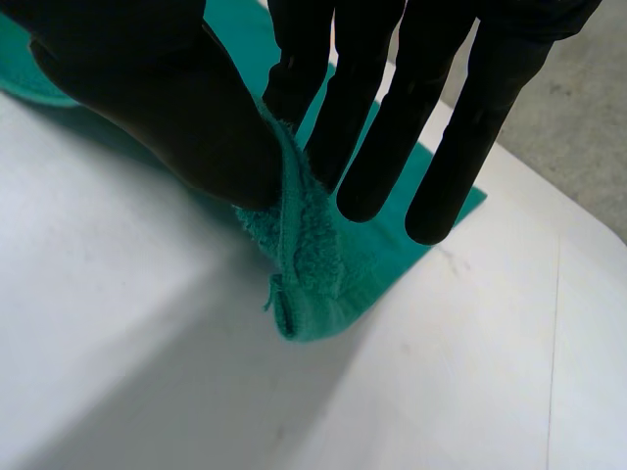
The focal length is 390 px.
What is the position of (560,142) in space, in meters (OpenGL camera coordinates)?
(0.378, 0.135, -0.576)

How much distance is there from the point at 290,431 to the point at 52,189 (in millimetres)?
168

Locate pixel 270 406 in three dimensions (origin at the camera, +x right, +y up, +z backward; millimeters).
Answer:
(-18, -79, -174)

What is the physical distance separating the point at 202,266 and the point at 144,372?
0.06 m

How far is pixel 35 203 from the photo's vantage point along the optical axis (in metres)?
0.19

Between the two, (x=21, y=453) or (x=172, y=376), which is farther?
(x=172, y=376)

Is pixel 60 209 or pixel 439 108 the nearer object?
pixel 60 209

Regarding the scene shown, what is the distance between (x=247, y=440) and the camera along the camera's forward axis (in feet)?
0.53

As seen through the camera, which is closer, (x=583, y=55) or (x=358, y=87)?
(x=358, y=87)

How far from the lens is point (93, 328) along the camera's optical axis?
0.532ft

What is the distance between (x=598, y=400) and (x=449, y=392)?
0.482 ft

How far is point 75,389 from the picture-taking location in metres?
0.15

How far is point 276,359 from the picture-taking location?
190 mm

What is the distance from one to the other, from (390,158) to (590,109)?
1.877 feet

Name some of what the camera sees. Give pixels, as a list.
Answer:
- towel (313,289)

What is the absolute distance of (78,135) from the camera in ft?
0.75

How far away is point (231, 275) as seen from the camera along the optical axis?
21.1 cm

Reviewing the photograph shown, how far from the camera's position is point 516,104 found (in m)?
0.58
